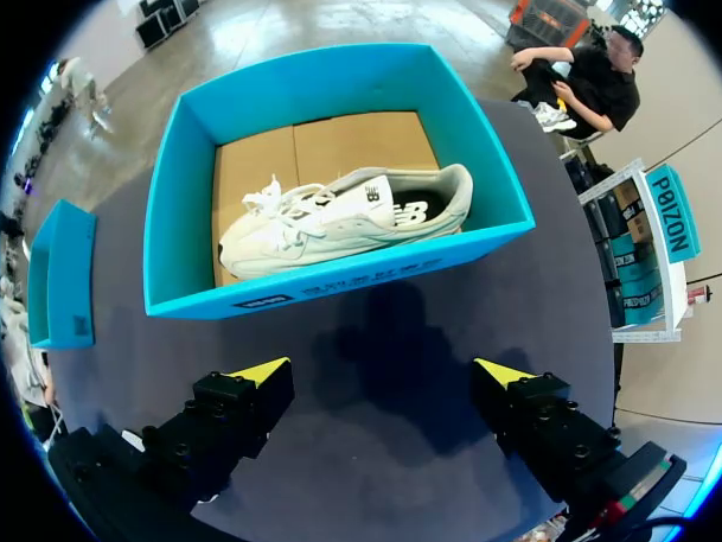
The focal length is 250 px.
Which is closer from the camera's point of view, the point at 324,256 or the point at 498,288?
the point at 324,256

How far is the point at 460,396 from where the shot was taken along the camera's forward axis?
287 millimetres

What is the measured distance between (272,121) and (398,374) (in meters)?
0.418

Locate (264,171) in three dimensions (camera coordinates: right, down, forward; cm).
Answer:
(-14.7, -14.9, 33.6)

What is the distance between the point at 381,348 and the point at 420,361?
2.11 inches

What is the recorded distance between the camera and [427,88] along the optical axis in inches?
11.51

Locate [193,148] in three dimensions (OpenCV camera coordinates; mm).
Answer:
(-247, -175, 271)

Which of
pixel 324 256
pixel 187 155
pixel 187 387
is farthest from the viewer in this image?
pixel 187 387

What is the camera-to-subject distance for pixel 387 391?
0.289 metres

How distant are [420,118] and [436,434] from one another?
49.0 centimetres

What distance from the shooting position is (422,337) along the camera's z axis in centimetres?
30.3

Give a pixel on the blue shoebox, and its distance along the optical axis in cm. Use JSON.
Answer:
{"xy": [344, 272], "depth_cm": 18.8}

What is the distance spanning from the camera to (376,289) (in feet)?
1.027

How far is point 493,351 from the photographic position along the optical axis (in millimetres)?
299

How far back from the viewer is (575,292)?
0.316 metres

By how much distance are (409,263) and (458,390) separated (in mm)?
201

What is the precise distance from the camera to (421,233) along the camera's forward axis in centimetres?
23.0

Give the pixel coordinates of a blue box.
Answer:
[62, 279]

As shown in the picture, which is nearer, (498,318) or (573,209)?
(498,318)
